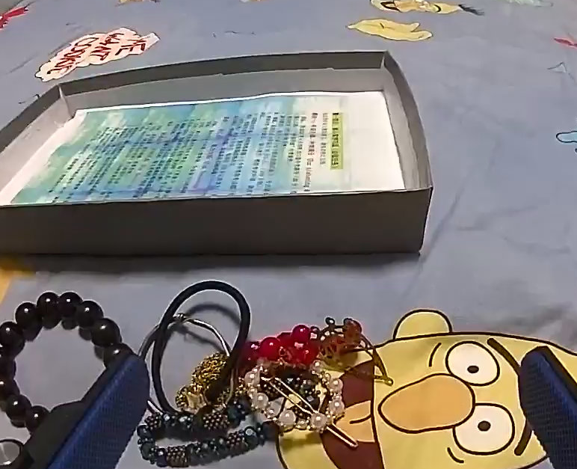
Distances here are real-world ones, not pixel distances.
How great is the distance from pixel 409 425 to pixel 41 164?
313 mm

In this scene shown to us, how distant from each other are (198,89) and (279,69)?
0.070m

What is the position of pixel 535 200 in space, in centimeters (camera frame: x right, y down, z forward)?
(14.4, -2.0, 24.2)

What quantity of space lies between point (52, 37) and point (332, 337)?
2.170 ft

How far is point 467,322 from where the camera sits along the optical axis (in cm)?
18.4

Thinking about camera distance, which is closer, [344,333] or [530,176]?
[344,333]

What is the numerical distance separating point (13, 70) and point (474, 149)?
56.3 cm

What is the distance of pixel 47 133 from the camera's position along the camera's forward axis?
35.5 centimetres

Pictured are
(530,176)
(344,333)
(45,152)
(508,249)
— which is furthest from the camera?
(45,152)

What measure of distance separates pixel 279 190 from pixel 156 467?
0.531ft

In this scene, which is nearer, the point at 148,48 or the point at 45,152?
the point at 45,152

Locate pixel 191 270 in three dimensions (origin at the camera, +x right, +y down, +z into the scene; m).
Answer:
(-0.047, 0.017, 0.222)

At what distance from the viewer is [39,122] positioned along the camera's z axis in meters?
0.345

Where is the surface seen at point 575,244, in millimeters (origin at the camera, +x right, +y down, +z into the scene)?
(156, 6, 217)

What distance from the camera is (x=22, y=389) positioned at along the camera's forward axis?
0.193 meters

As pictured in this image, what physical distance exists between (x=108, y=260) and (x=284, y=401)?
0.411 feet

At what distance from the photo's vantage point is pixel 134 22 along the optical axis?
1.949ft

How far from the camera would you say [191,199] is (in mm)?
200

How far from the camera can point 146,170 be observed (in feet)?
0.966

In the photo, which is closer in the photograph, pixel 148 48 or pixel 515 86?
pixel 515 86

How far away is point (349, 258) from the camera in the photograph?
0.702 ft

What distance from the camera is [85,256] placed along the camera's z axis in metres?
0.236

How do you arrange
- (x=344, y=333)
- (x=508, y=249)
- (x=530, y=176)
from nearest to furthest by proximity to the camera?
(x=344, y=333)
(x=508, y=249)
(x=530, y=176)
